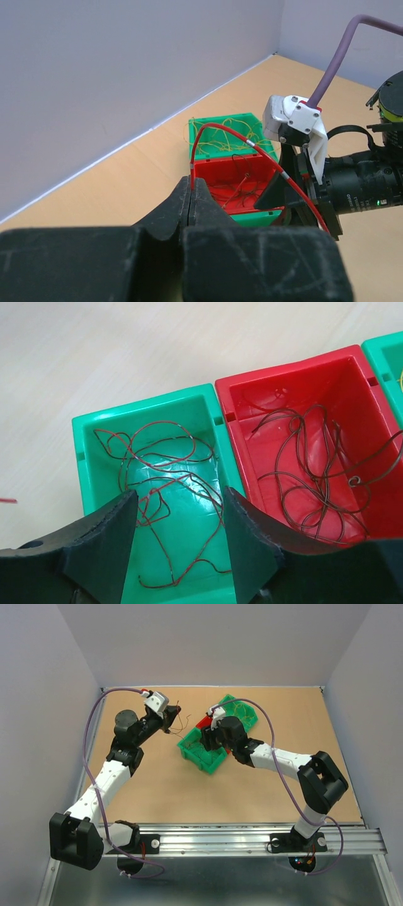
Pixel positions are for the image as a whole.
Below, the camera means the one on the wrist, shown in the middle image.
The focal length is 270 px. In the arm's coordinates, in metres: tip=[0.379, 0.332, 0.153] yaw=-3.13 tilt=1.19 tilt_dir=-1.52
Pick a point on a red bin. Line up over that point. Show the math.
Red bin: at (289, 367)
Where the gripper would land: (197, 517)
Gap right in the image ≈ 0.082 m
Gap up in the image ≈ 0.107 m
Image right, in the arm's axes = (cos(yaw), sin(yaw)) = (cos(-3.13), sin(-3.13)) = (-1.000, -0.012)
Image up, in the arm's axes = (-sin(yaw), cos(yaw)) = (0.012, -1.000)
Move = gap right · image right + gap up · image up = 0.082 · (-1.000, -0.012) + 0.107 · (0.012, -1.000) = (-0.081, -0.108) m
Target = tip + move = (0.379, 0.332) + (-0.081, -0.108) = (0.298, 0.224) m
Length of the move = √((-0.081)² + (-0.108)²) = 0.135 m
Lined up already (within 0.02 m)? 0.135 ≥ 0.02, so no
